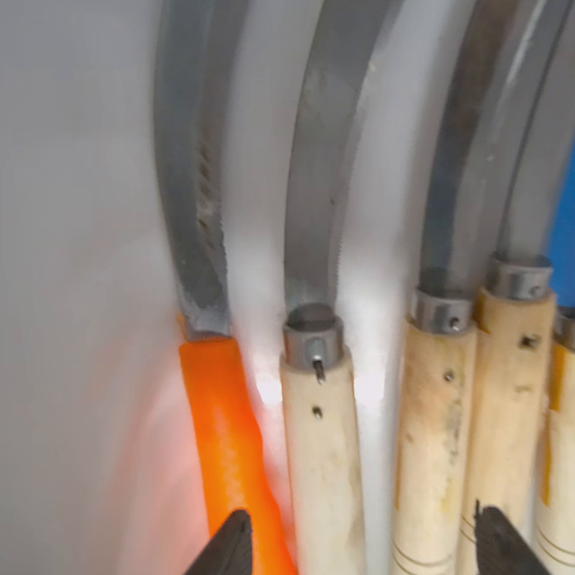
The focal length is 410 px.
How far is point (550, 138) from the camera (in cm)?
10.7
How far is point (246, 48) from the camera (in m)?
0.097
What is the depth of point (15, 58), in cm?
9.0
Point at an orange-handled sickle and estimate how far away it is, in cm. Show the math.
Pixel: (237, 487)
Endpoints: (205, 496), (267, 480)
Size in the image = √((267 − 205)² + (496 − 480)²) = 64 px
Real size ≈ 1.9 cm
Depth = focal length × real size / size in the image = 410 × 1.9 / 64 = 12.2 cm
